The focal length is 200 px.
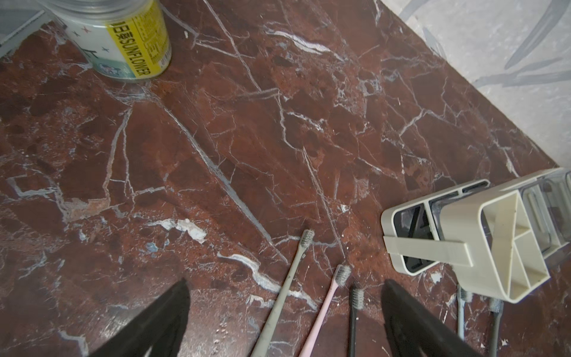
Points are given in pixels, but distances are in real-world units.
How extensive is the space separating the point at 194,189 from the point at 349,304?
0.722ft

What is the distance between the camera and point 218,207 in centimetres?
21.6

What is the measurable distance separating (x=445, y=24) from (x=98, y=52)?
0.524 meters

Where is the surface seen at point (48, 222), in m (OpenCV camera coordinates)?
(-0.203, 0.037, 0.172)

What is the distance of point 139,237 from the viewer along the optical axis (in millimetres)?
190

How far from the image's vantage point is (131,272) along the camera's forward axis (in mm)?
184

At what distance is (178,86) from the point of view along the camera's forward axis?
227 millimetres

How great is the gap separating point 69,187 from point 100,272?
77 millimetres

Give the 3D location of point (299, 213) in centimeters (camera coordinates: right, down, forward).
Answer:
(1.9, 4.1, 24.4)

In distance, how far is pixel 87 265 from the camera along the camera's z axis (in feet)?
0.575

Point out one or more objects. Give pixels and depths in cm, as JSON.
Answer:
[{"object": "olive-grey toothbrush", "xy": [287, 287], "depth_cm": 21.9}, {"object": "pink toothbrush", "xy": [324, 308], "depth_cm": 22.9}]

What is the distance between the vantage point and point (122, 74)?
202 mm

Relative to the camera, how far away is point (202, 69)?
23.9 centimetres

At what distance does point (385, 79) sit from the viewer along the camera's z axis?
1.087ft

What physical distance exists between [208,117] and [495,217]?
322 mm

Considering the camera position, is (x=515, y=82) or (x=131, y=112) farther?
(x=515, y=82)

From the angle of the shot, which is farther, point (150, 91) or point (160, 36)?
point (150, 91)
